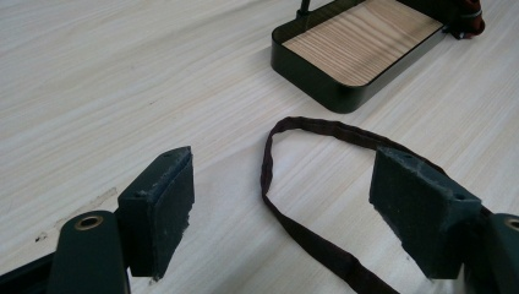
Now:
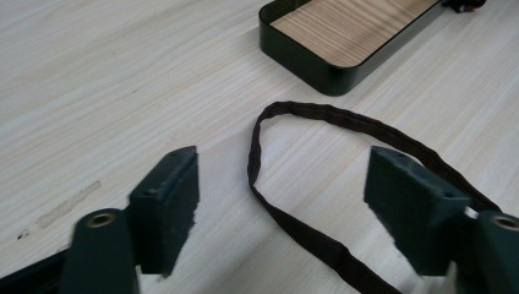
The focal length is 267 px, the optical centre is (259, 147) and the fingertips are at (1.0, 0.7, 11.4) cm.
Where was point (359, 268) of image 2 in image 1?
[369, 279]
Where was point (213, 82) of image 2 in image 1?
[227, 97]
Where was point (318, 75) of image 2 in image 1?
[327, 93]
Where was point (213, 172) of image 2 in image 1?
[226, 182]
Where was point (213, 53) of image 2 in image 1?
[227, 69]
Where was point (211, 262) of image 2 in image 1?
[223, 270]
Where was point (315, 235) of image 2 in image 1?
[325, 245]
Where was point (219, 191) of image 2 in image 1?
[232, 201]
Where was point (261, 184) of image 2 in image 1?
[273, 195]
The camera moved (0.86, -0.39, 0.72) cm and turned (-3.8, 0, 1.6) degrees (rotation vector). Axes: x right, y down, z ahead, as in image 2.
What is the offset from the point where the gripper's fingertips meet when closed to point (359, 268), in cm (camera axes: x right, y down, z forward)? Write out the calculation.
In image 1: (369, 279)
Lens distortion: small
With the camera's turn undone = (369, 279) rotated by (3.8, 0, -1.6) degrees = (369, 255)
Shift in y = 255 − 268 = -13 px
Pixels from centre = 255 − 147 = 108 px
Depth = (focal length × move down − pixels from centre × move ahead) / shift = (267 × (-0.39) − 108 × 0.72) / (-13) = (-104.13 − 77.76) / (-13) = -181.89 / (-13) = 14.0 cm
Right of the camera = (x − centre x) × depth / focal length = (359 − 259) × 14.0 / 267 = 5.2 cm
Down from the camera = (y − centre y) × depth / focal length = (268 − 147) × 14.0 / 267 = 6.3 cm
From the fingertips = (right, down, depth) − fingertips = (5.2, 6.3, 14.0) − (1.0, 0.7, 11.4) = (4.2, 5.6, 2.6) cm
Is that point where the fingertips would close? no
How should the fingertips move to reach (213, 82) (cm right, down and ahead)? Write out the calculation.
In image 1: (227, 97)
Lens distortion: small
With the camera's turn undone = (227, 97) rotated by (3.8, 0, -1.6) degrees = (225, 79)
Shift in x = 225 − 213 = 12 px
Pixels from centre = 225 − 259 = -34 px
Depth = (focal length × move right − pixels from centre × move ahead) / shift = (267 × 0.86 − (-34) × 0.72) / 12 = (229.62 − (-24.48)) / 12 = 254.1 / 12 = 21.2 cm
Right of the camera = (x − centre x) × depth / focal length = (213 − 259) × 21.2 / 267 = -3.7 cm
Down from the camera = (y − centre y) × depth / focal length = (82 − 147) × 21.2 / 267 = -5.2 cm
From the fingertips = (right, down, depth) − fingertips = (-3.7, -5.2, 21.2) − (1.0, 0.7, 11.4) = (-4.7, -5.9, 9.8) cm
Is that point where the fingertips would close? no
